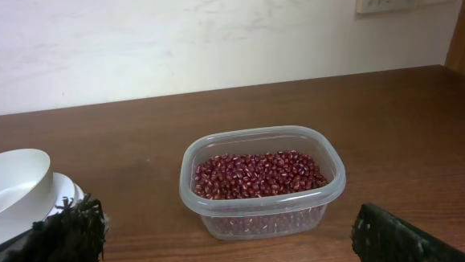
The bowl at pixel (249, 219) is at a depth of 24.3 centimeters.
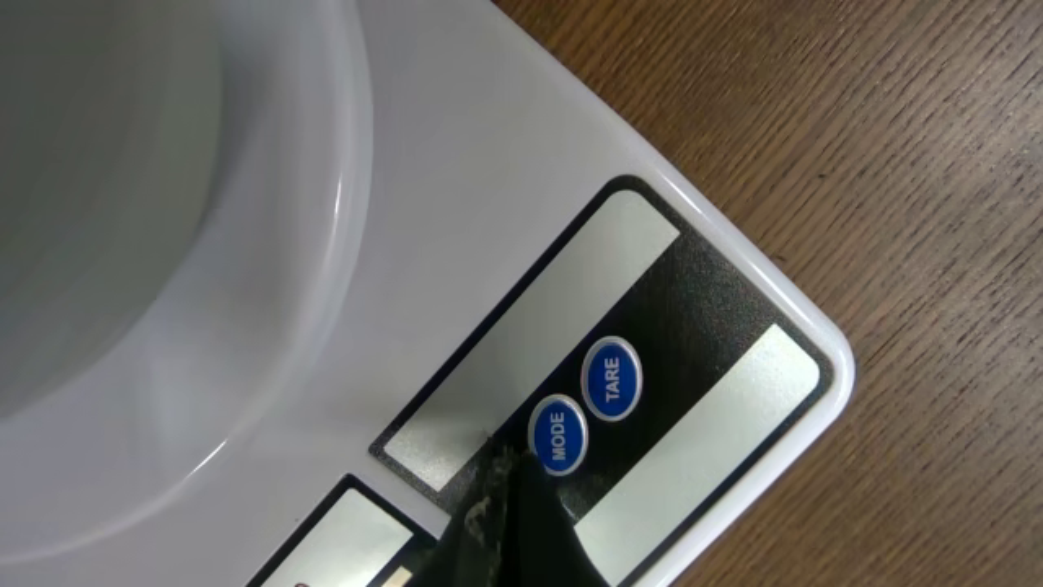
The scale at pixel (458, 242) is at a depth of 9.3 centimeters.
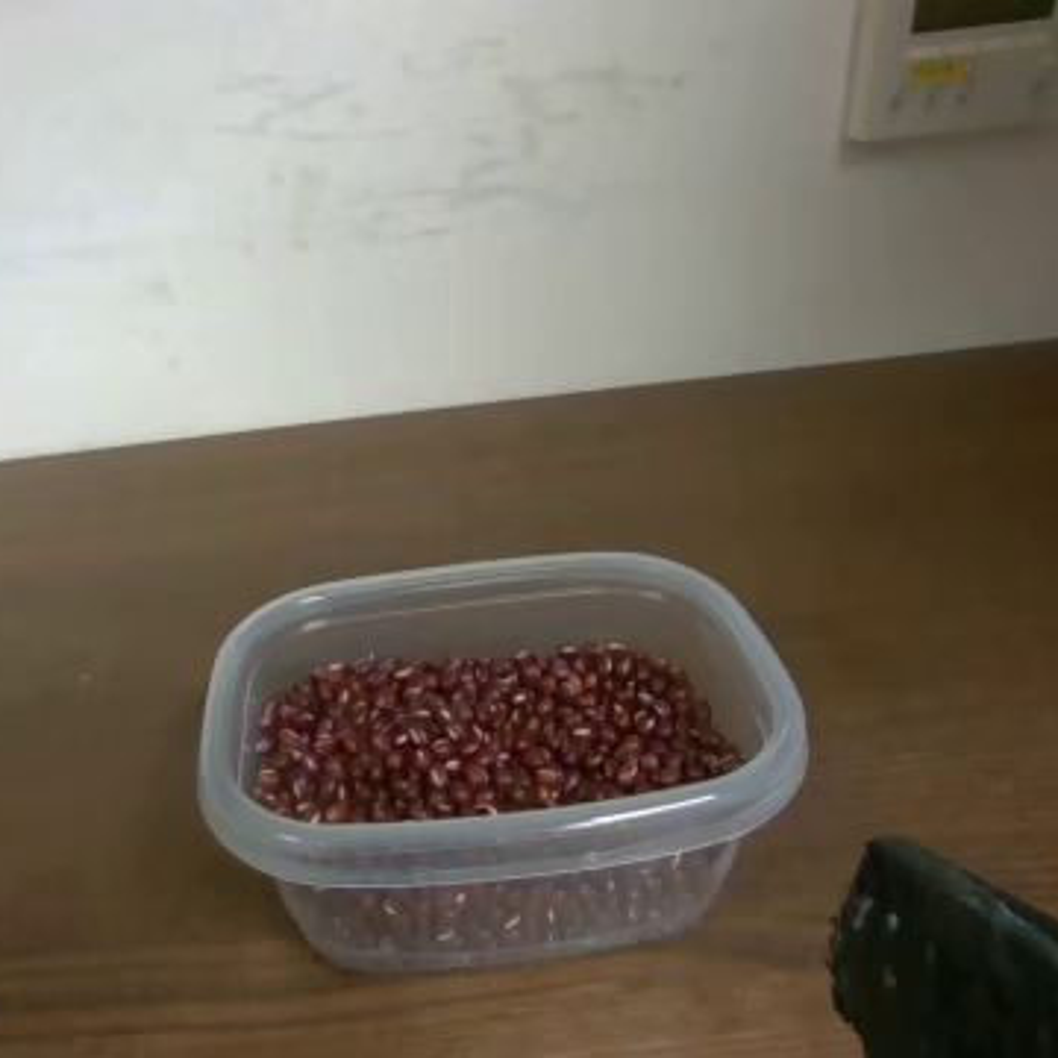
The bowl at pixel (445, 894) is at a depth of 24.2 centimeters.
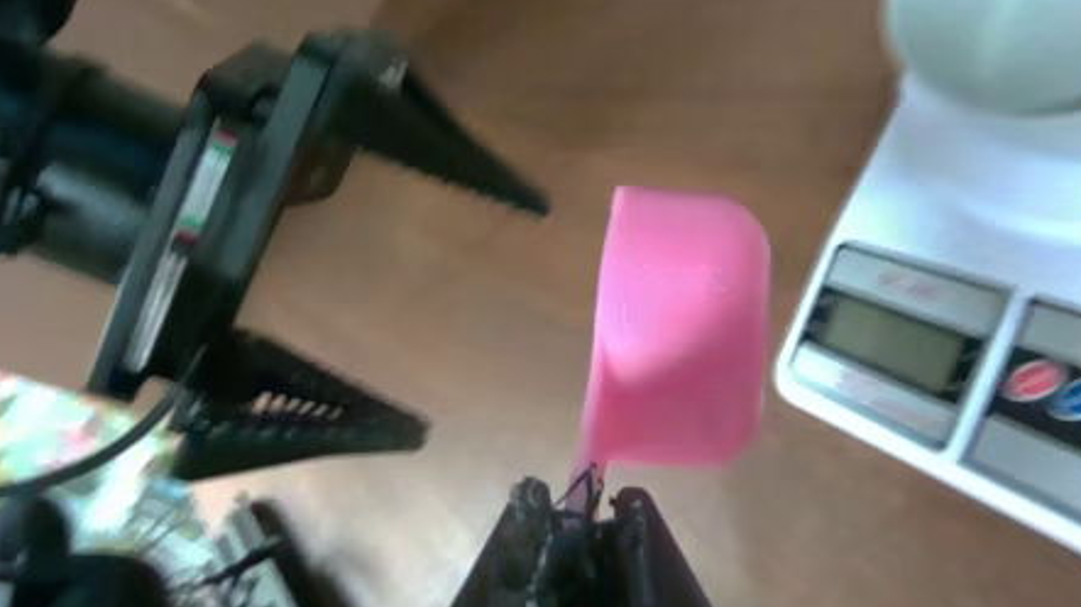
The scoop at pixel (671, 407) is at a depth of 10.6 centimeters.
